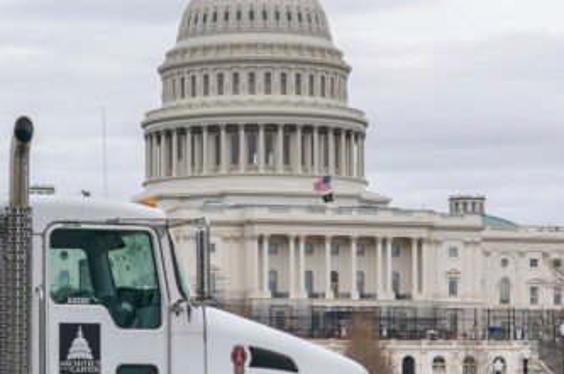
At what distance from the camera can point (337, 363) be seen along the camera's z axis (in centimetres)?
1751

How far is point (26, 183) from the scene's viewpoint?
17.0 metres

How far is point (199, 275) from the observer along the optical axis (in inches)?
655

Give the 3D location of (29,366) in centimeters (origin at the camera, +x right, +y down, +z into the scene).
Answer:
(-167, 119, 1691)

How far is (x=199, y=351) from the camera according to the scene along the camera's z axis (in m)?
17.3

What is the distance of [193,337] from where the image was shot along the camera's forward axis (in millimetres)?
17282

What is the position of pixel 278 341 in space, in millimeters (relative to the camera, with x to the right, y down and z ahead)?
(-23, 1053, 17449)

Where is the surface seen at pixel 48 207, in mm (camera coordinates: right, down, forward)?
(-1568, 137, 17167)

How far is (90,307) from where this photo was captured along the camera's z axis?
17.2 metres

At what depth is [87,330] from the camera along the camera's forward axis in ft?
56.2

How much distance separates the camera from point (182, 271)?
17402 mm

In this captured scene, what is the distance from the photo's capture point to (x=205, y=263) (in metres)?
16.4

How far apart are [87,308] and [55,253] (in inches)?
17.1
